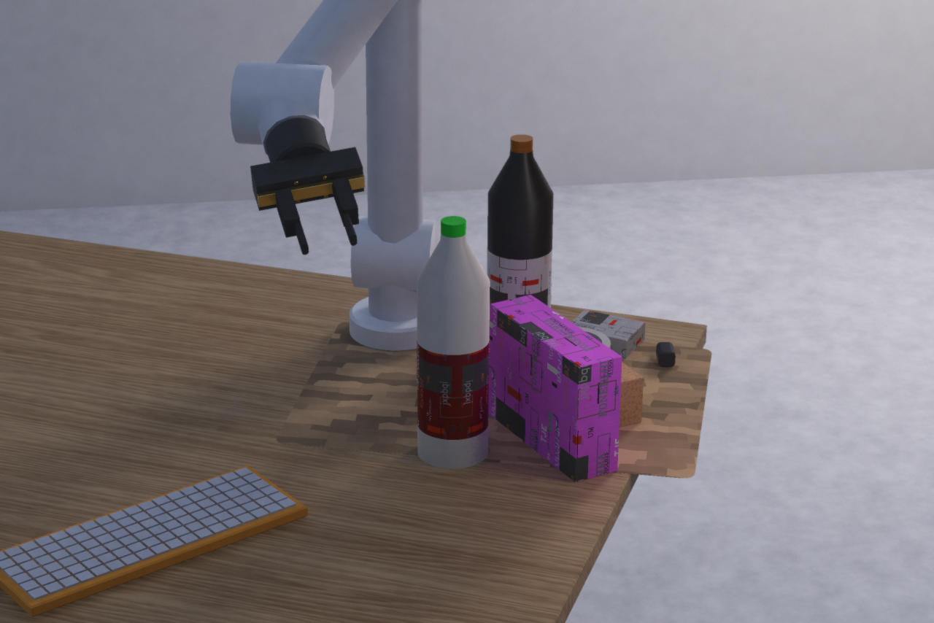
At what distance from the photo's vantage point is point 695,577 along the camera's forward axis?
356.2cm

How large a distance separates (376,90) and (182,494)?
0.62m

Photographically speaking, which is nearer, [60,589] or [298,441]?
[60,589]

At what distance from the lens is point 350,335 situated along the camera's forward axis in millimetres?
2851

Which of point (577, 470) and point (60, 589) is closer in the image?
point (60, 589)

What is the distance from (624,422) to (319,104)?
0.57 meters

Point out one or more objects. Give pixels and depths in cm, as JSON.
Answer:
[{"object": "bottle", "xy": [520, 227], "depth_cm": 268.4}, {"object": "box", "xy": [554, 387], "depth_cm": 246.3}]

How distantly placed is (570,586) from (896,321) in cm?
247.3

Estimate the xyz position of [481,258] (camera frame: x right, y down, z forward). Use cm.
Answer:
(3.6, -12.7, 487.4)

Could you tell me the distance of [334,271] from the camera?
4.80 m

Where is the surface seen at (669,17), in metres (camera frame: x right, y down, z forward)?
(0.517, -0.750, 5.179)

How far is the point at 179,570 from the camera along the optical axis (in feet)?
7.47

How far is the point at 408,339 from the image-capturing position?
2793 millimetres

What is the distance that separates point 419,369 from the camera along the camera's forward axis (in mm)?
2471

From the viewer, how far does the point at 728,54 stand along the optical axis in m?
5.24

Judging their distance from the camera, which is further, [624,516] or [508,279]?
[624,516]

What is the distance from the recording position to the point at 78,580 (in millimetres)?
2231

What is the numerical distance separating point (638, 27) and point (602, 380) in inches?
113.34
